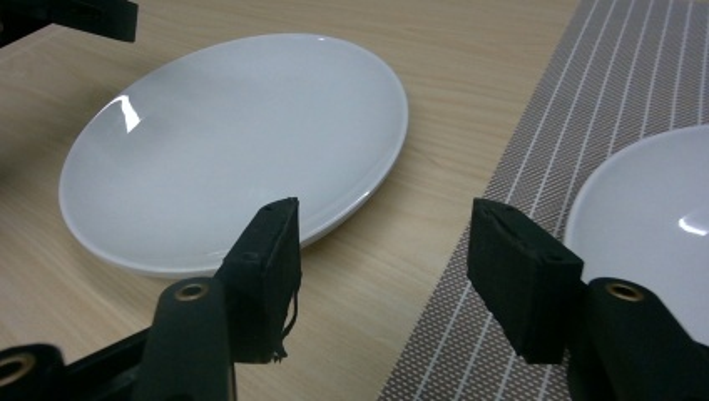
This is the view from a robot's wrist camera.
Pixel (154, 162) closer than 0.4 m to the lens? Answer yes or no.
Yes

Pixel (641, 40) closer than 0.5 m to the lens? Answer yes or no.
Yes

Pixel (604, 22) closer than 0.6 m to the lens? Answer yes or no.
Yes

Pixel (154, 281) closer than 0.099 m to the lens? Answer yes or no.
No

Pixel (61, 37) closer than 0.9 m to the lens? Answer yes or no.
Yes

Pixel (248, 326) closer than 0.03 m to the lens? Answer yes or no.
No

